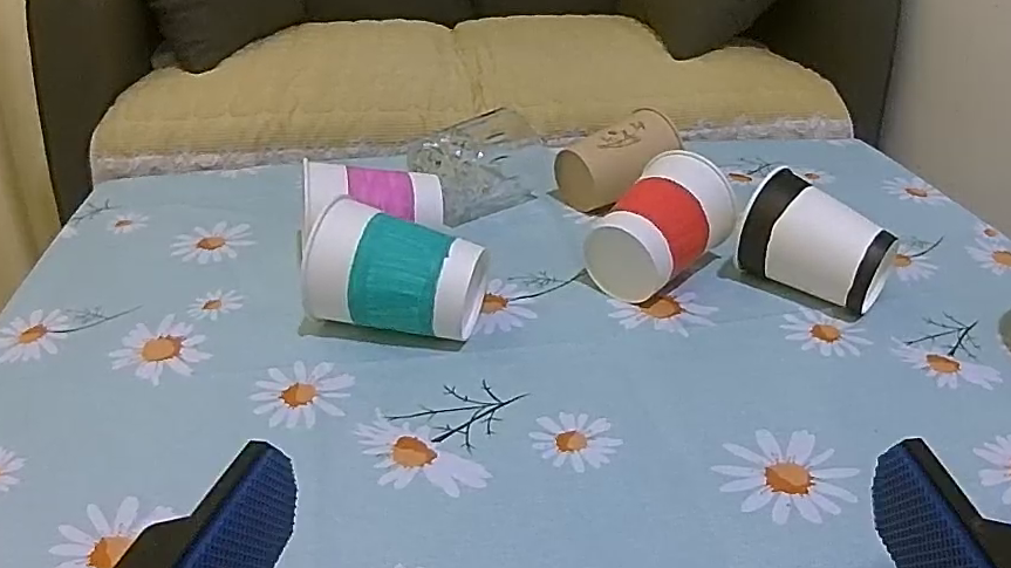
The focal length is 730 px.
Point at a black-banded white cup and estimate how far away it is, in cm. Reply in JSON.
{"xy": [820, 255], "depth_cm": 42.9}
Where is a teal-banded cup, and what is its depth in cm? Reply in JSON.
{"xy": [395, 269], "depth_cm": 36.9}
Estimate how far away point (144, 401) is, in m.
0.326
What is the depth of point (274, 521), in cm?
10.0
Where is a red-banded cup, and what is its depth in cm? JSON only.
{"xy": [662, 223], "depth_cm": 42.9}
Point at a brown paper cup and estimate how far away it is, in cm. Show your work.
Position in the image: (615, 158)
Endpoints: (561, 199), (661, 112)
Apparent size = sqrt((661 - 561)^2 + (199 - 112)^2) = 133 px
True size: about 10.6 cm
Depth = focal length * true size / apparent size = 730 * 10.6 / 133 = 58.2 cm
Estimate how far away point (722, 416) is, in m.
0.352
